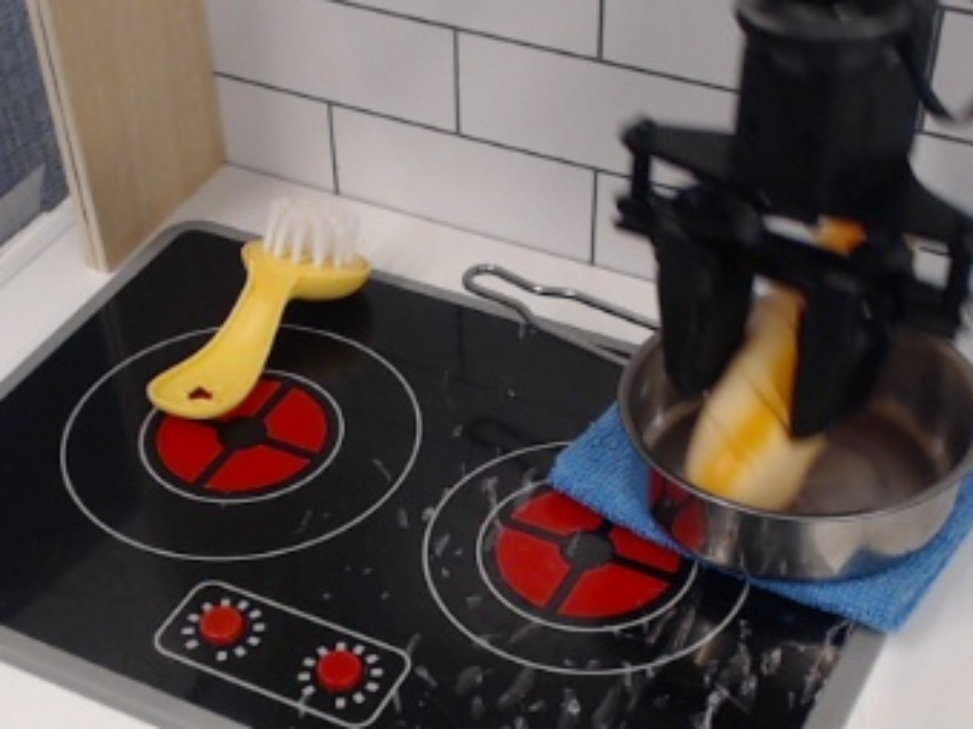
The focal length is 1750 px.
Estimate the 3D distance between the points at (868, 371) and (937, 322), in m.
0.04
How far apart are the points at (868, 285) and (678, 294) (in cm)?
5.5
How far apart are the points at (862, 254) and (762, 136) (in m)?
0.04
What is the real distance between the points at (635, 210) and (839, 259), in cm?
5.9
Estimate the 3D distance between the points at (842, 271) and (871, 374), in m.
0.04
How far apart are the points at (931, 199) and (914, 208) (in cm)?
0.7
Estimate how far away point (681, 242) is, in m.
0.45
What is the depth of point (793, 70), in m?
0.40
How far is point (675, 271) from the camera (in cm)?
45.2
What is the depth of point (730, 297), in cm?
46.7
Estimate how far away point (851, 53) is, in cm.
39.4
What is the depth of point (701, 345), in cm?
46.6
